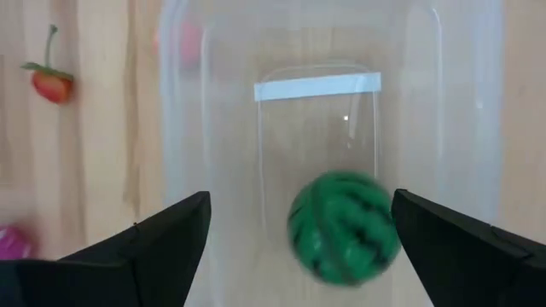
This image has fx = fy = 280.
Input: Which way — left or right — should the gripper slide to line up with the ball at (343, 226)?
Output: Right.
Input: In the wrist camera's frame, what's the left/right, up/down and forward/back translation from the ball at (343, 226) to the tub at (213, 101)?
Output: Left: 3.0 inches / up: 2.9 inches / forward: 2.3 inches.
